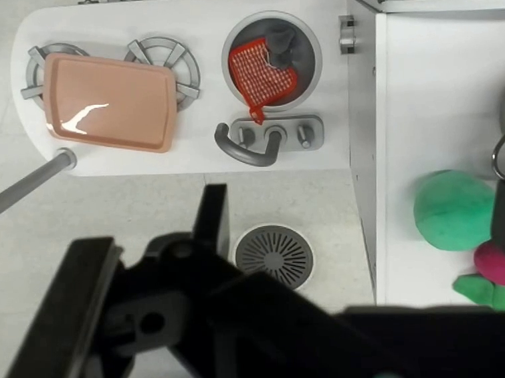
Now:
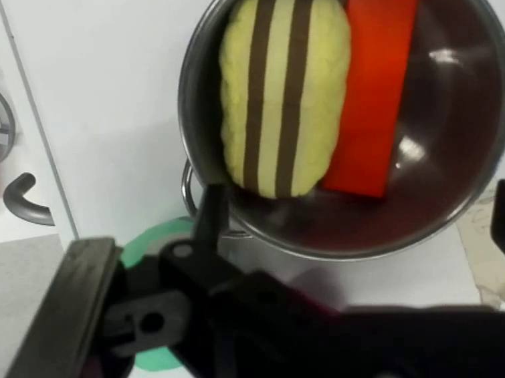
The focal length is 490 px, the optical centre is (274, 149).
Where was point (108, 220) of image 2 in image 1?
[408, 166]
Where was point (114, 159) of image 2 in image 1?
[423, 131]
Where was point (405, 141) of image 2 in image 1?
out of view
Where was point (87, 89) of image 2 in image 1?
[421, 88]
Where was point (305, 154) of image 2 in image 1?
out of view
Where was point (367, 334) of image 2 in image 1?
on the gripper
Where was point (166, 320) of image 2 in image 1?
on the gripper
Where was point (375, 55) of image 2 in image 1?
out of view
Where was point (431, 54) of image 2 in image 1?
out of view
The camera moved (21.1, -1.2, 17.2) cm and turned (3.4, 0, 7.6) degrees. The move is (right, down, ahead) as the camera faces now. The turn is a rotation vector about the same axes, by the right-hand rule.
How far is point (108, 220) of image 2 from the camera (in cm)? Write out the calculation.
Same point in image 1: (408, 166)
Lens distortion: small
Corrected for the turn = (408, 166) rotated by (-3.4, 0, -7.6) degrees = (411, 177)
Disparity in x = 411 − 108 = 303 px
Pixels from centre = 411 − 274 = 137 px
Depth = (focal length × move right − pixels from centre × move ahead) ÷ disparity = (490 × 21.1 − 137 × 17.2) ÷ 303 = (10339 − 2356.4) ÷ 303 = 7982.6 ÷ 303 = 26.3 cm
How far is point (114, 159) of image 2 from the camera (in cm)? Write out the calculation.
Same point in image 1: (423, 131)
Lens distortion: small
Corrected for the turn = (423, 131) rotated by (-3.4, 0, -7.6) degrees = (421, 140)
Disparity in x = 421 − 114 = 307 px
Pixels from centre = 421 − 274 = 147 px
Depth = (focal length × move right − pixels from centre × move ahead) ÷ disparity = (490 × 21.1 − 147 × 17.2) ÷ 307 = (10339 − 2528.4) ÷ 307 = 7810.6 ÷ 307 = 25.4 cm
